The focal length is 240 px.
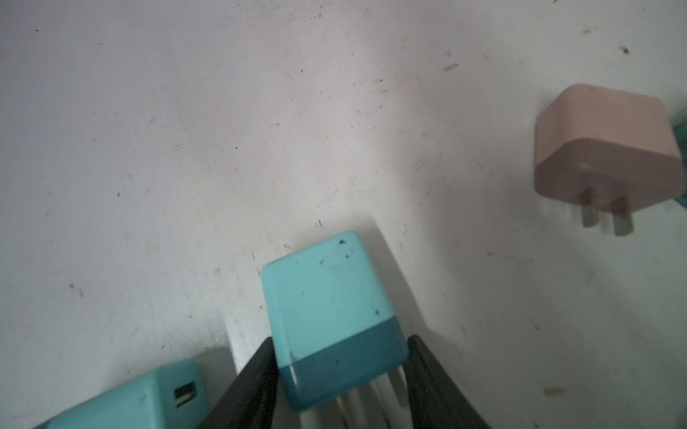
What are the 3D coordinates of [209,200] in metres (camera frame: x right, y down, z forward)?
(-0.067, -0.005, 0.122)

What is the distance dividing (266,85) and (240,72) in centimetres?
2.0

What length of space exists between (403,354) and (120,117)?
0.622 ft

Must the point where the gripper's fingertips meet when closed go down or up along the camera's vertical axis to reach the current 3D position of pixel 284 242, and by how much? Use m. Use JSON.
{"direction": "up", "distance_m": 0.036}

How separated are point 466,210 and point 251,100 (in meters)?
0.132

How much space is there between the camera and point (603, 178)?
0.098 m

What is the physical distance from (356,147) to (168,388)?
119 mm

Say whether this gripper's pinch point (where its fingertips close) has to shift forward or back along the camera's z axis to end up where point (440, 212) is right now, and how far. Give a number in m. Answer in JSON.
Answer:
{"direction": "forward", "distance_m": 0.023}

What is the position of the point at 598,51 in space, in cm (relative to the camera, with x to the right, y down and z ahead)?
(15.9, -9.2, 14.9)

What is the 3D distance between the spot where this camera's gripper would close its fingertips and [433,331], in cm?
3.9

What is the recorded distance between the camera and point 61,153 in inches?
5.30

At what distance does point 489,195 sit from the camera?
0.393 ft

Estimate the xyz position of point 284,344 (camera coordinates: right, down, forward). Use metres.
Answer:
(-0.018, 0.040, 0.078)

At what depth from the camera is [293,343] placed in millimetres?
77

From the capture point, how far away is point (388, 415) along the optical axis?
0.298 ft

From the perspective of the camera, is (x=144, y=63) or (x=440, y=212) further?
(x=144, y=63)

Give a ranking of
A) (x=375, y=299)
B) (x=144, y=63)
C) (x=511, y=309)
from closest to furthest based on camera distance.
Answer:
(x=375, y=299)
(x=511, y=309)
(x=144, y=63)

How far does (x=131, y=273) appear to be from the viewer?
11.1cm

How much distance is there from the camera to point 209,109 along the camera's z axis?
0.465 ft

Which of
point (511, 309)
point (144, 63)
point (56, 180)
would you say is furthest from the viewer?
point (144, 63)

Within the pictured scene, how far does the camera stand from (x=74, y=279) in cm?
11.1

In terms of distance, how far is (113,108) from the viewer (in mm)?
144

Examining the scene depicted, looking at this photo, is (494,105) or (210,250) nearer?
(210,250)

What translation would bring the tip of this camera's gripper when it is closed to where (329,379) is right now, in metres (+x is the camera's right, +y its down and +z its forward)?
(-0.003, -0.002, -0.021)

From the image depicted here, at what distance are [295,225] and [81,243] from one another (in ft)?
0.341

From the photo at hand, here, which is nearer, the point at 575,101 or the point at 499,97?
the point at 575,101

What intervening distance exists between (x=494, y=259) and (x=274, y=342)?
0.098m
